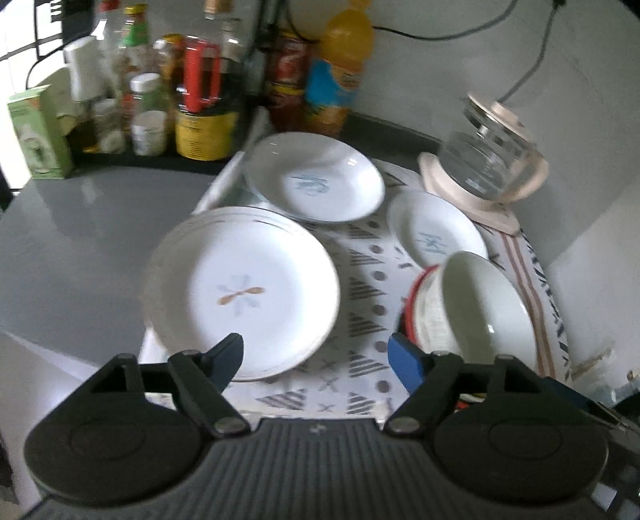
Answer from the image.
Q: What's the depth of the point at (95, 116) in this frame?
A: 32.2 centimeters
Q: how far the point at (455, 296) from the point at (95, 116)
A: 56.2 centimeters
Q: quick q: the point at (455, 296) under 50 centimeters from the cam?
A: Yes
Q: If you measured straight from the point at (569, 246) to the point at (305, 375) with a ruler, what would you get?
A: 116.8 centimeters
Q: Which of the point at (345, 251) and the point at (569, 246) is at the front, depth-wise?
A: The point at (345, 251)
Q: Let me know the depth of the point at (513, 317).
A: 28.7 centimeters
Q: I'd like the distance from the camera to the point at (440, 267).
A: 25.7 centimeters
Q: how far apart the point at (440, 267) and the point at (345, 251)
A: 15.7 centimeters
